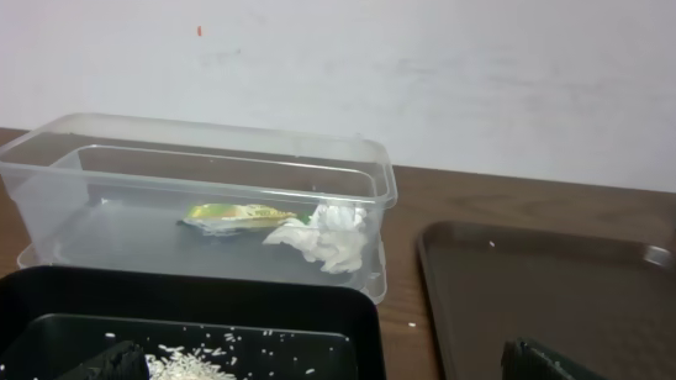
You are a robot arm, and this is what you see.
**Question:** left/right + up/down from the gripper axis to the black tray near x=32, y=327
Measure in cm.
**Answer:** 21.7 centimeters to the left, 13.1 centimeters down

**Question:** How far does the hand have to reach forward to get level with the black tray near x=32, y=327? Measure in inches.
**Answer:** 6.3 inches

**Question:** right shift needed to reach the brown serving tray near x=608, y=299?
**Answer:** Yep

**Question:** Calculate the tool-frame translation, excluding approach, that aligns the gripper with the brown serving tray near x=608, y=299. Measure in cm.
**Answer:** 27.6 centimeters to the right, 16.6 centimeters down

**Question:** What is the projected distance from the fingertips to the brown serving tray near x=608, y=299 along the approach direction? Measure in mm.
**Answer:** 240 millimeters

